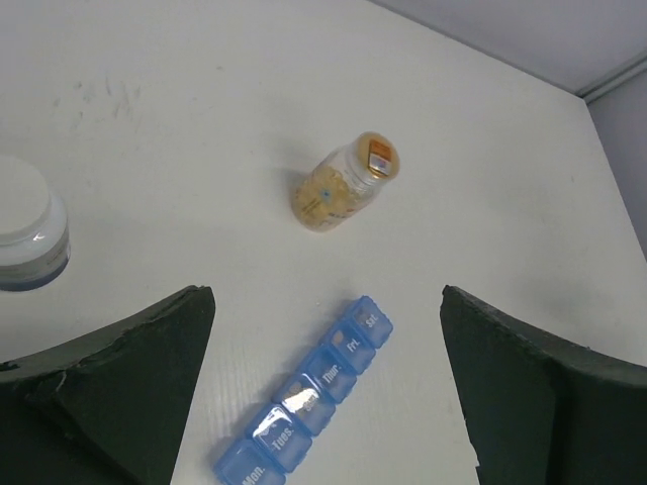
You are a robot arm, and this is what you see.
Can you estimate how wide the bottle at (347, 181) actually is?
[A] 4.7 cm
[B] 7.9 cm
[A] 4.7 cm
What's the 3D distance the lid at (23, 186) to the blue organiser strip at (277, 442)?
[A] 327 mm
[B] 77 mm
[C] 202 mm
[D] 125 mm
[C] 202 mm
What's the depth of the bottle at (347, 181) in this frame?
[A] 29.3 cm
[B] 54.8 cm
[A] 29.3 cm
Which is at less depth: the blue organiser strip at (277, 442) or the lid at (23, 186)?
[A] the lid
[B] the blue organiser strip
[A] the lid
